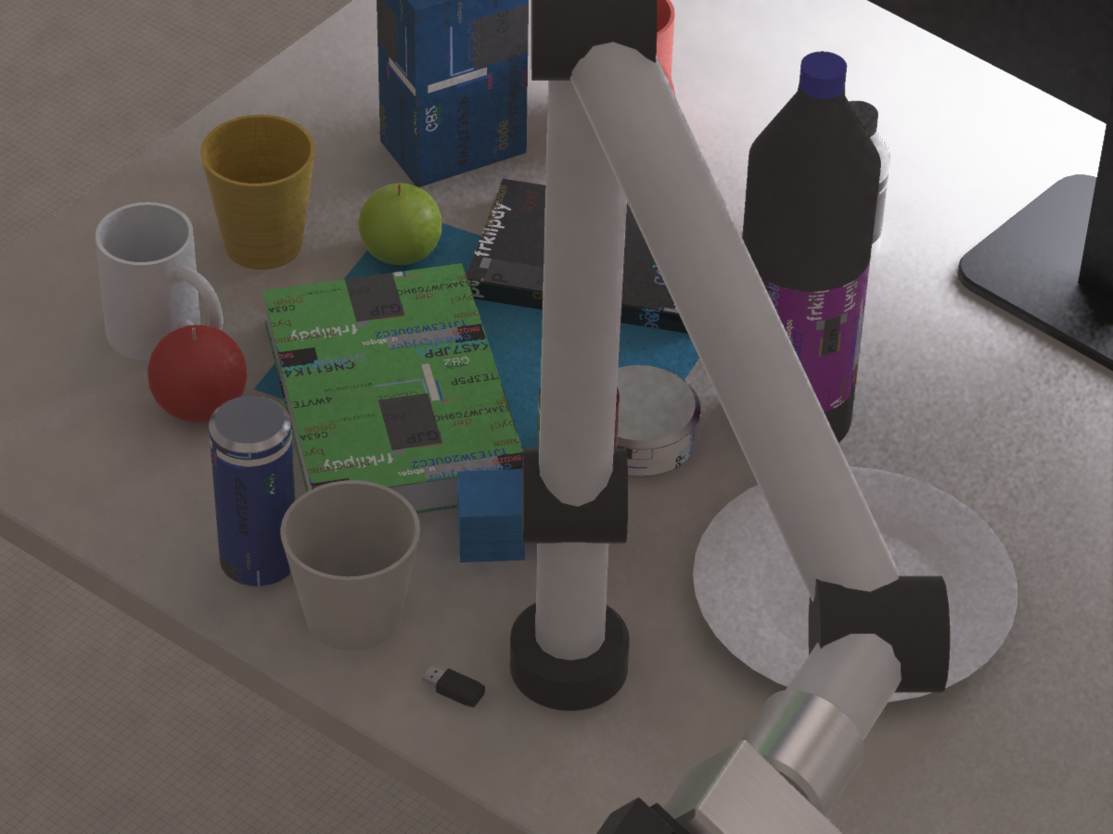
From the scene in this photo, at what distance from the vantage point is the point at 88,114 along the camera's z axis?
3.616 m

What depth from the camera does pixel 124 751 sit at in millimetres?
2921

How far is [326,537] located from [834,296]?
377 millimetres

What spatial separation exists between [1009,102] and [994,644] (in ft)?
1.988

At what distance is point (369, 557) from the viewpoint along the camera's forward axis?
6.824 ft

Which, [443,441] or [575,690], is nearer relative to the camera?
[575,690]

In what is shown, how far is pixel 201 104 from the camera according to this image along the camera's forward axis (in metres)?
3.634

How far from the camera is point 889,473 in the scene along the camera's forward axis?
7.076ft

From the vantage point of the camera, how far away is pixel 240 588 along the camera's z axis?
2.090 m

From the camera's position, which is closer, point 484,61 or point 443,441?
point 443,441

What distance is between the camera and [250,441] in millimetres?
2001

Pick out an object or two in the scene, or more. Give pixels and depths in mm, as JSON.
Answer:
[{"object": "mug", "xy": [149, 277], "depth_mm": 2197}, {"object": "bottle", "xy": [816, 228], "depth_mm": 2046}]

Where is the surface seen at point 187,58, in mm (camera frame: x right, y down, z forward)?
(-438, -425, 3696)

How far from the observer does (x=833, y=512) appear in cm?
155.2

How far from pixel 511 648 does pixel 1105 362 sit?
20.77 inches

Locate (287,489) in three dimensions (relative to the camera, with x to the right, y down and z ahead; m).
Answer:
(-0.177, 0.048, 2.041)

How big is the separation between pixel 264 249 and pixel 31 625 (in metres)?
0.848
